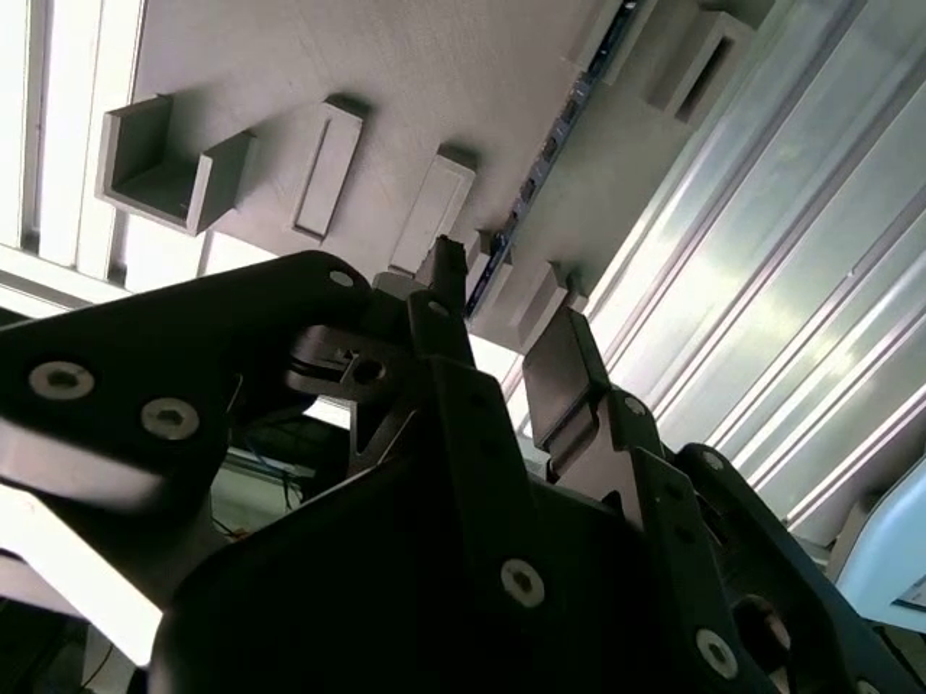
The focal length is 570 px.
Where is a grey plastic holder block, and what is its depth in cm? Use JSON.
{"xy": [339, 133], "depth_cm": 22.1}
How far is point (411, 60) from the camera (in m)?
0.215
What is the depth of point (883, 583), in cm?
31.4
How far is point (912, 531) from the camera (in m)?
0.294
